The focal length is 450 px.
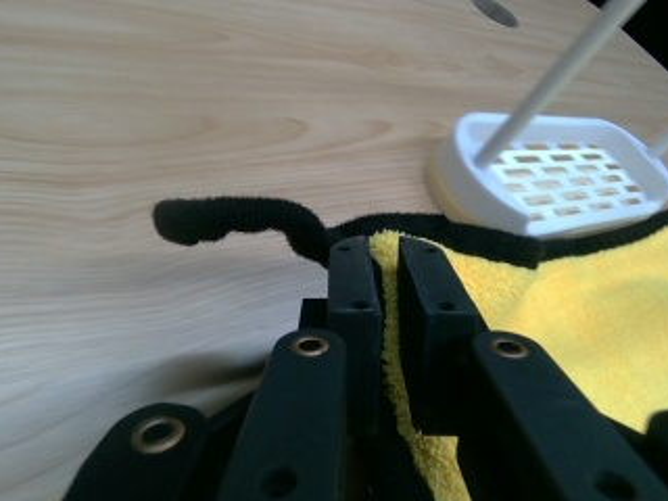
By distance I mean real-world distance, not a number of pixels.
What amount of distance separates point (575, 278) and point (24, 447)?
0.700 feet

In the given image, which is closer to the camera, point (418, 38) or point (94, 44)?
point (94, 44)

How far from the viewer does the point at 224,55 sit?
21.7cm

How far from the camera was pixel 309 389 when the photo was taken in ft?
0.20

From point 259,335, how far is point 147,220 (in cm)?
5.4

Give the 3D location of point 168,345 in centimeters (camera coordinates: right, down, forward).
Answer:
(-4.7, 2.7, 12.9)

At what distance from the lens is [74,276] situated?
0.426 feet

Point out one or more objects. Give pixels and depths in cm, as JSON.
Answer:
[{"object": "white dish", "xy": [564, 174], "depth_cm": 24.7}, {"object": "yellow cloth", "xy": [627, 303], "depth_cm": 21.1}]

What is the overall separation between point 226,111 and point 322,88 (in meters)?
0.06

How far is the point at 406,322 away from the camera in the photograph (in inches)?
3.52

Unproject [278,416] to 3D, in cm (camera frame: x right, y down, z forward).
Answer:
(-0.7, 2.1, 5.7)

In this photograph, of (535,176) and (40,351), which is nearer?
(40,351)

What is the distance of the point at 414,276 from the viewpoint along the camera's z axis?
0.09m

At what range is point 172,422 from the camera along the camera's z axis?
0.198 ft

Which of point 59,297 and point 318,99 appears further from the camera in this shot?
point 318,99

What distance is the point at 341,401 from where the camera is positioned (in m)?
0.06

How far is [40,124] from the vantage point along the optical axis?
15.6cm

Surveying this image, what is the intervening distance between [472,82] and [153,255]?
0.24 metres
